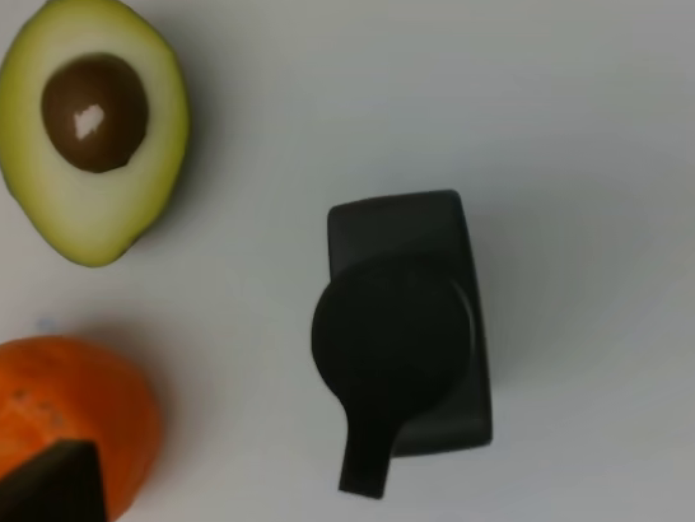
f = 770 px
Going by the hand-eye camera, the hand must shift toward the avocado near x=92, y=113 up.
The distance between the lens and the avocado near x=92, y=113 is 25.1 centimetres.
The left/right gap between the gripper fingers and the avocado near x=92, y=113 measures 10.0 centimetres to the left.
